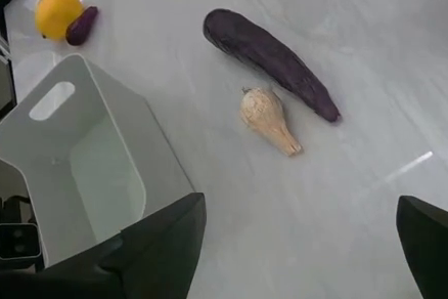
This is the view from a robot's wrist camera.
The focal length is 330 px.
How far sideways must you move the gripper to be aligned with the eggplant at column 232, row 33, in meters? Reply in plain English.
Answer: To be in line with the eggplant at column 232, row 33, the fingertips should slide 0.048 meters left.
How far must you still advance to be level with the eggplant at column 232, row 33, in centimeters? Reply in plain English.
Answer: The forward offset of the eggplant at column 232, row 33 from the gripper's fingertips along the tool axis is 22.4 centimeters.
